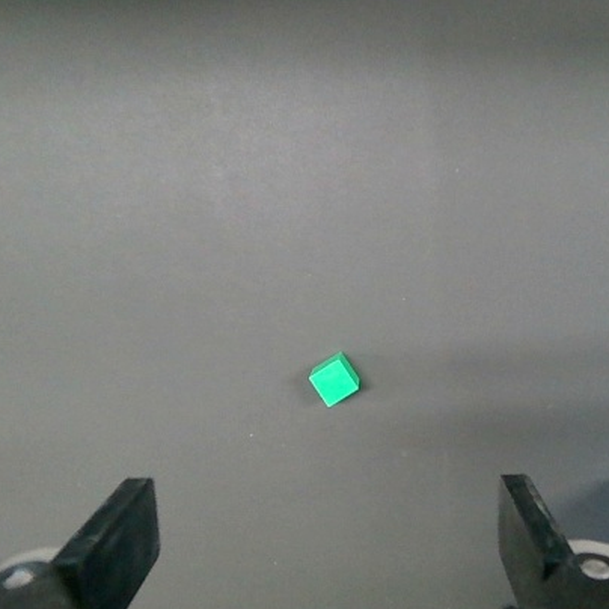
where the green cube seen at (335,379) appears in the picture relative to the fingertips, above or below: above
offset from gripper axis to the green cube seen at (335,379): left: 2.1 centimetres / down: 5.6 centimetres
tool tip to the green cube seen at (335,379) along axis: 40.2 centimetres
